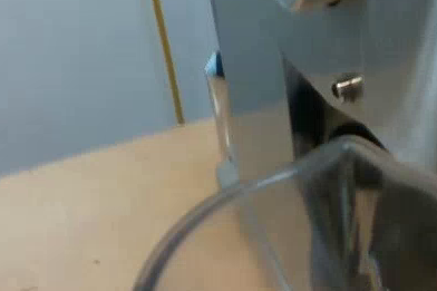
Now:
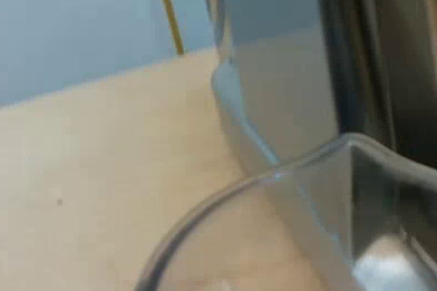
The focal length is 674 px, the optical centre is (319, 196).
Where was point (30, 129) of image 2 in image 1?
[65, 191]
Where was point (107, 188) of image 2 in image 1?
[132, 251]
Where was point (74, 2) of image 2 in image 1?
[74, 25]
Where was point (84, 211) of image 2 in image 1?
[116, 270]
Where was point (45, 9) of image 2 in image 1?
[48, 31]
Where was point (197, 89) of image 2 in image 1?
[199, 160]
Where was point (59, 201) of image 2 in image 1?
[95, 260]
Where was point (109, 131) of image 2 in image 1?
[130, 196]
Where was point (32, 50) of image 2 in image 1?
[35, 67]
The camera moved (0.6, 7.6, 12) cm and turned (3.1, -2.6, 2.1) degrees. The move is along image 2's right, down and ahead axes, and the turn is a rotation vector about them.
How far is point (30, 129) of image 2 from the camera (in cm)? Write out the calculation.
Same point in image 1: (65, 191)
Lens distortion: small
Corrected for the turn = (65, 191) rotated by (-3.1, 2.6, -2.1) degrees = (100, 236)
Shift in y = 236 - 129 = 107 px
Pixels from centre = 236 - 196 = 40 px
Depth = (focal length * move down - pixels from centre * move ahead) / shift = (674 * 7.6 - 40 * 12) / 107 = (5122.4 - 480) / 107 = 4642.4 / 107 = 43.4 cm
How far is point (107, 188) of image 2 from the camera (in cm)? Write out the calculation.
Same point in image 1: (132, 251)
Lens distortion: small
Corrected for the turn = (132, 251) rotated by (-3.1, 2.6, -2.1) degrees = (166, 293)
Shift in y = 293 - 188 = 105 px
Pixels from centre = 293 - 196 = 97 px
Depth = (focal length * move down - pixels from centre * move ahead) / shift = (674 * 7.6 - 97 * 12) / 105 = (5122.4 - 1164) / 105 = 3958.4 / 105 = 37.7 cm
